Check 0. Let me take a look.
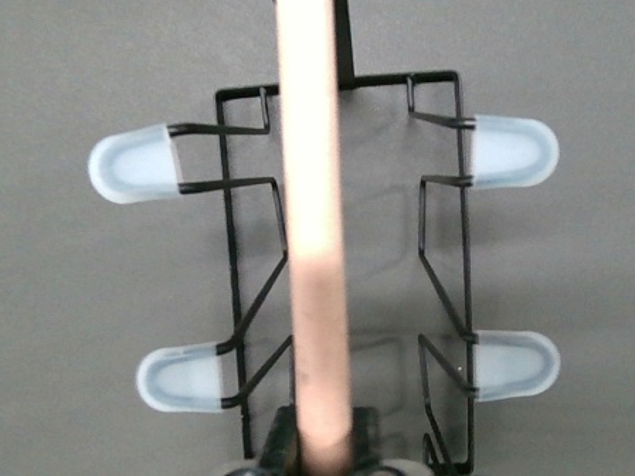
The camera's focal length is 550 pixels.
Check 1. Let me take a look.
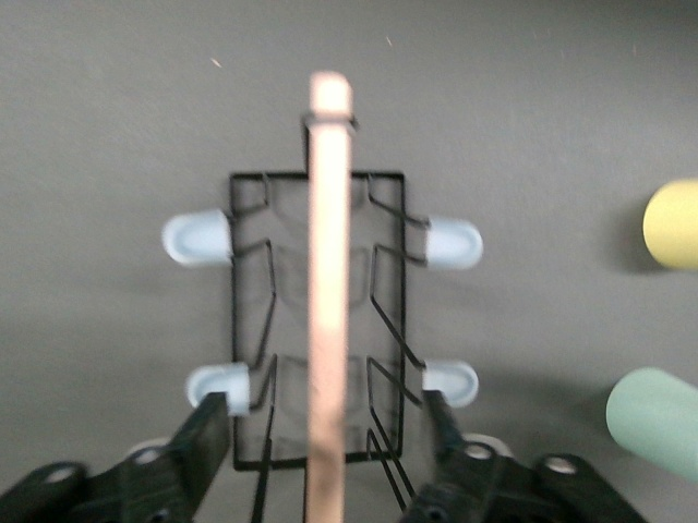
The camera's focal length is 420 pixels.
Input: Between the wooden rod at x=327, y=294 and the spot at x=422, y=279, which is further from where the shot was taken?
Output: spot at x=422, y=279
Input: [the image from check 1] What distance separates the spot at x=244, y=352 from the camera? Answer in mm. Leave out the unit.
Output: 328
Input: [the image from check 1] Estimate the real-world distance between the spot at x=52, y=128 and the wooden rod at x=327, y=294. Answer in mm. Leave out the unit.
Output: 274
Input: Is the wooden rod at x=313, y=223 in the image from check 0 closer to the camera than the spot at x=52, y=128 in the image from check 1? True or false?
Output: True
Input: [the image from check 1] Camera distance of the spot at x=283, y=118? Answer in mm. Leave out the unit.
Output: 321
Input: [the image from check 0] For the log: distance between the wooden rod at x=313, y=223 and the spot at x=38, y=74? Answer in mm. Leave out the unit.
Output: 248
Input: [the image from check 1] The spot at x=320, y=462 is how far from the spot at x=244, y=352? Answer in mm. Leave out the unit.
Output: 174
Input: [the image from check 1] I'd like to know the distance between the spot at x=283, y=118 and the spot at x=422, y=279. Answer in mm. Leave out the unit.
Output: 166
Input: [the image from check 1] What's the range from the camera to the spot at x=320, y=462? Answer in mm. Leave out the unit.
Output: 169
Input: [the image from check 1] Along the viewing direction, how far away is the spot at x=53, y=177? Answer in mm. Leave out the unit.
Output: 307
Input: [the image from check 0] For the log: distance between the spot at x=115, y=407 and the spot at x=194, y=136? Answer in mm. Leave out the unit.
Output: 162
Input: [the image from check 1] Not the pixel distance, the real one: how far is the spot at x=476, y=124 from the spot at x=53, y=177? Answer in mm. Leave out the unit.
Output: 322
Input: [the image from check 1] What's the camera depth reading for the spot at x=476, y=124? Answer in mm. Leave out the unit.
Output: 336
